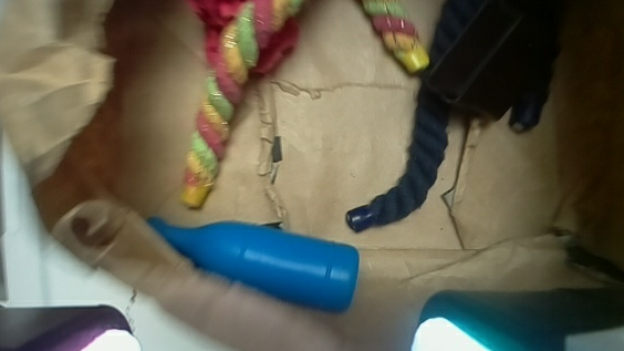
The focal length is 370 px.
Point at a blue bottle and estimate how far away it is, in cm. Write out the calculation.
Location: (302, 270)
Opposite edges: (245, 283), (258, 226)
Size in the image = √((258 - 245)² + (283 - 226)²) = 58 px
Physical size ≈ 2.8 cm
Distance = focal length × physical size / size in the image = 370 × 2.8 / 58 = 17.9 cm
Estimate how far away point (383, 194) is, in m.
0.197
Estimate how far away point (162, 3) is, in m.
0.201
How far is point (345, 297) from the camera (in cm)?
16.4
